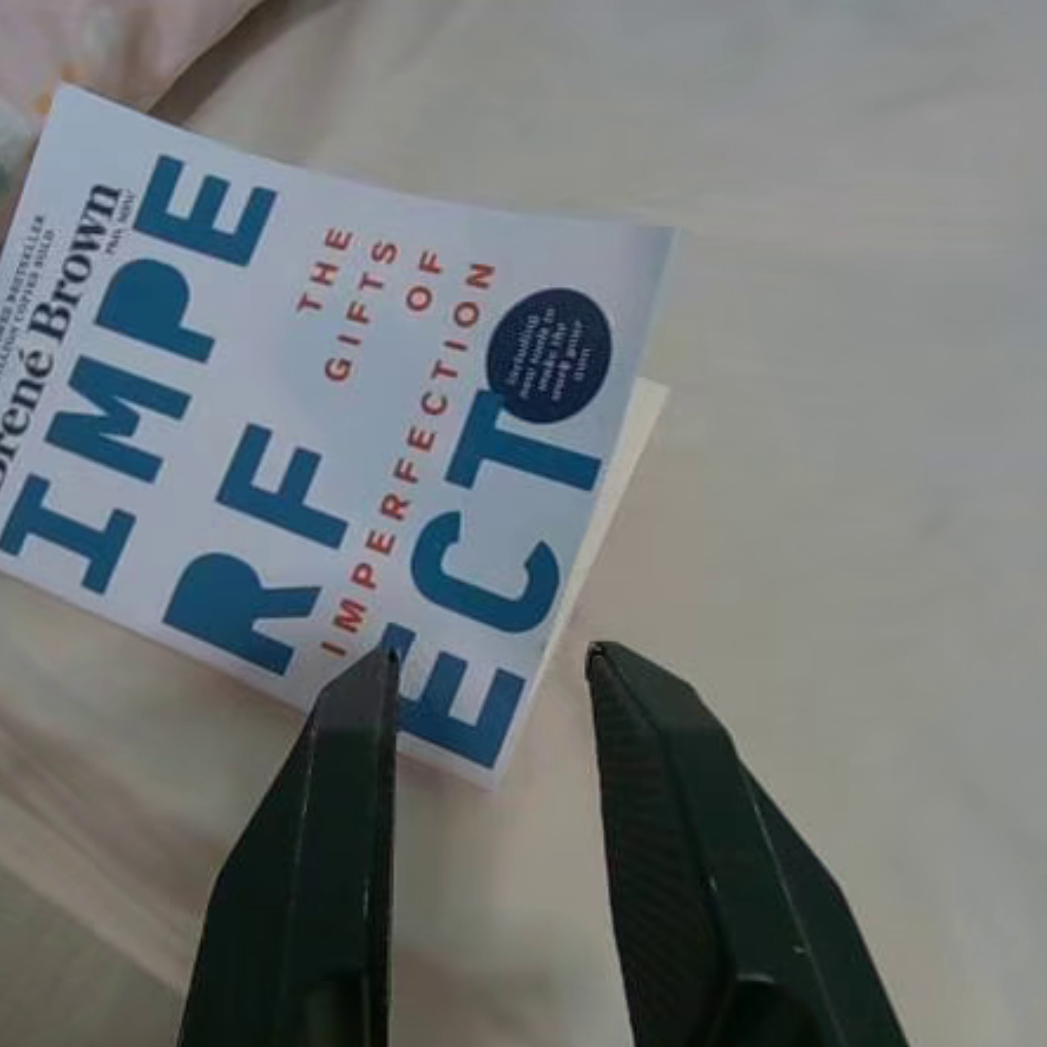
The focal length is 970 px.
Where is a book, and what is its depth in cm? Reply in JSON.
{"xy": [288, 418], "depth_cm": 25.8}
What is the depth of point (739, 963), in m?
0.07
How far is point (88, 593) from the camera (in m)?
0.27
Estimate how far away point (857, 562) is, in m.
0.27
